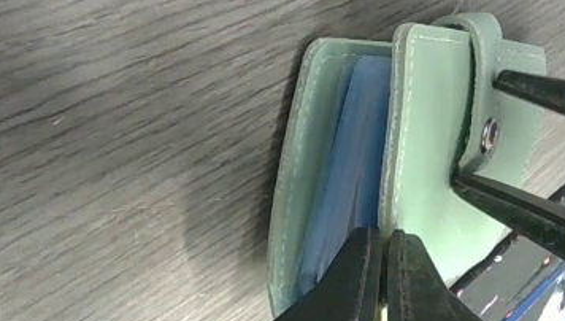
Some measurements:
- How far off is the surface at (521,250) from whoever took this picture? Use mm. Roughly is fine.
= 304
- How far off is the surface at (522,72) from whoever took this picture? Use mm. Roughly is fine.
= 168
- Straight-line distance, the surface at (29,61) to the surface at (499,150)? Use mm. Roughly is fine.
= 126
